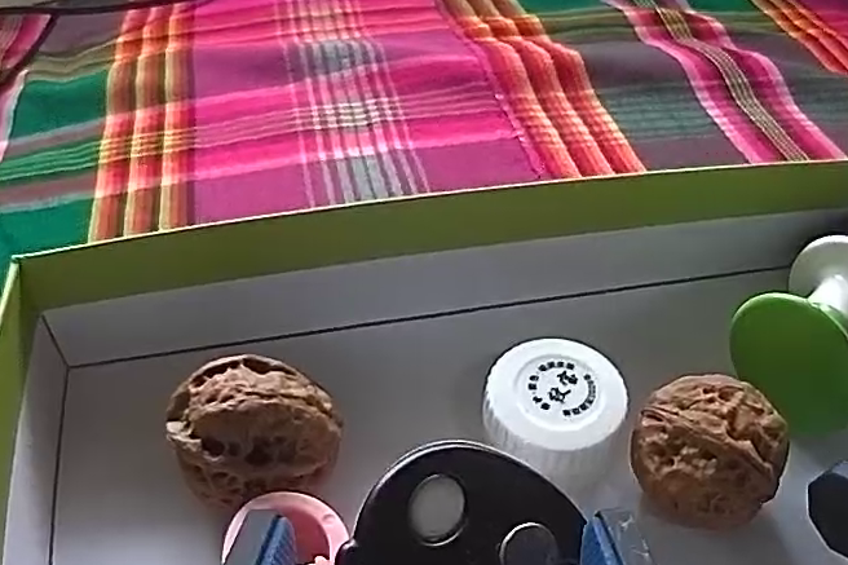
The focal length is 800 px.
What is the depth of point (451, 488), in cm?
12.4
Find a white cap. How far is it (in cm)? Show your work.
Position in the image: (555, 404)
Endpoints: (493, 367), (619, 442)
Size in the image = √((619 − 493)² + (442 − 367)²) = 147 px
Physical size ≈ 2.7 cm
Distance = focal length × physical size ÷ size in the image = 800 × 2.7 ÷ 147 = 14.7 cm
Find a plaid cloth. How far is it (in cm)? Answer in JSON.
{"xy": [613, 42], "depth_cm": 27.9}
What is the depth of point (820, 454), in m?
0.158
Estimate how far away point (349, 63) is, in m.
0.259
